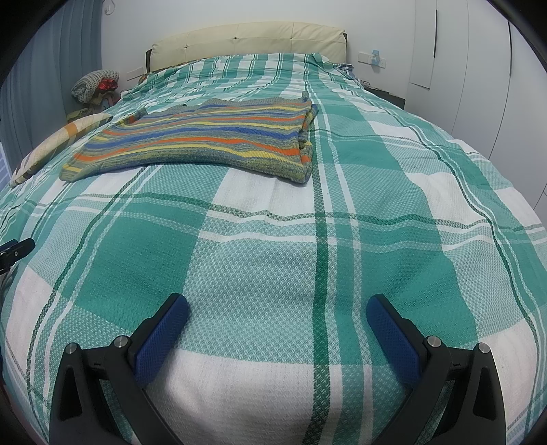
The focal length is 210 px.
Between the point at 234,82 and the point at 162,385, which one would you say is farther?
the point at 234,82

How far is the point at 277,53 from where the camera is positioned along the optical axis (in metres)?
1.062

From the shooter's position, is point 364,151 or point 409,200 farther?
point 364,151

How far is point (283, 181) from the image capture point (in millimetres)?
164

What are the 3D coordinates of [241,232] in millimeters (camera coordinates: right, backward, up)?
(-21, -123, 1)

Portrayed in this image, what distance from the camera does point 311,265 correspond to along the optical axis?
10.3cm

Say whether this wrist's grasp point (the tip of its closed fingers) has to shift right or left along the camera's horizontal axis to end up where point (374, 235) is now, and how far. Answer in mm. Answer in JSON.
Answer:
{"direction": "right", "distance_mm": 56}

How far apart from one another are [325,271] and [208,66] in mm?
1579

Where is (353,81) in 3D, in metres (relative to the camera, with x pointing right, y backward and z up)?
(0.513, -1.063, 1.026)

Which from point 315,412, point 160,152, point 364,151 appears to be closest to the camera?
point 315,412

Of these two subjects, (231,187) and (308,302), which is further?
(231,187)

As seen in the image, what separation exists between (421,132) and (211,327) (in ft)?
1.303

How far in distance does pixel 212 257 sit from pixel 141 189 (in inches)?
3.90

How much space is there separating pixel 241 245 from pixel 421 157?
9.57 inches

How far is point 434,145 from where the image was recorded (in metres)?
0.231

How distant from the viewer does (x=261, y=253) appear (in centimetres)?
11.1

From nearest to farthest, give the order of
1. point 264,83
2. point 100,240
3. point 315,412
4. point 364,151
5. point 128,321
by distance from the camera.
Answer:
point 315,412
point 128,321
point 100,240
point 364,151
point 264,83

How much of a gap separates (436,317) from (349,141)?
8.68 inches

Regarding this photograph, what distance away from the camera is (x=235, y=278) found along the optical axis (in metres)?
0.102

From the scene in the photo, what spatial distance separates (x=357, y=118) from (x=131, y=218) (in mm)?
346

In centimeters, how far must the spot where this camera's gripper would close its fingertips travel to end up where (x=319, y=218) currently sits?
5.3

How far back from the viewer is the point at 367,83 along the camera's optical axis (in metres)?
1.336

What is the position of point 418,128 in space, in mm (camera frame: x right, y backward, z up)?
(260, -284, 195)

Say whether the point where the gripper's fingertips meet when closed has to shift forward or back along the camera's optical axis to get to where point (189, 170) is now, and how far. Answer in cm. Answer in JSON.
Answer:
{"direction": "forward", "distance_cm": 3.6}

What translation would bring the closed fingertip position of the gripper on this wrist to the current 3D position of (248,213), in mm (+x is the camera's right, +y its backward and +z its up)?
(-19, -7, 50)

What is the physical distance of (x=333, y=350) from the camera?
0.250 feet

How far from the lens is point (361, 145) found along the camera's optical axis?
223 mm
